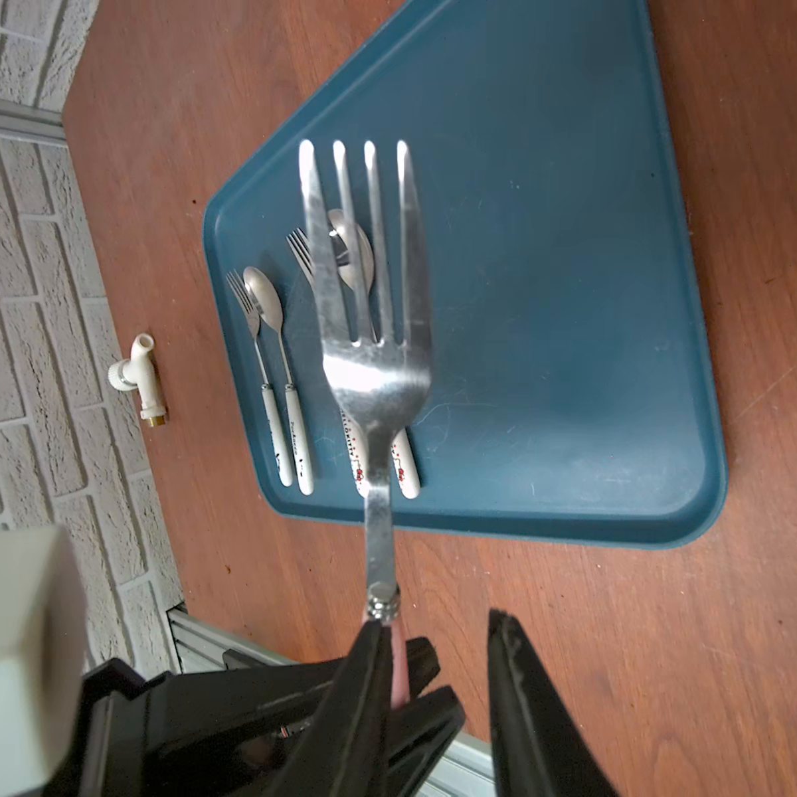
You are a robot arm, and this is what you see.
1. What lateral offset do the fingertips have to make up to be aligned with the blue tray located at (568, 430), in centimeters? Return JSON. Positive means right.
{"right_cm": 6.0}
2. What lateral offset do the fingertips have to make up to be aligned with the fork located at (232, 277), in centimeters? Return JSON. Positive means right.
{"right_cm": -18.9}
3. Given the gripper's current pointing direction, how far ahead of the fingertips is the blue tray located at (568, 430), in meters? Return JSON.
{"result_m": 0.128}
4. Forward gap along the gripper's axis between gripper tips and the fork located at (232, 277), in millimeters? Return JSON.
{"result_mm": 329}
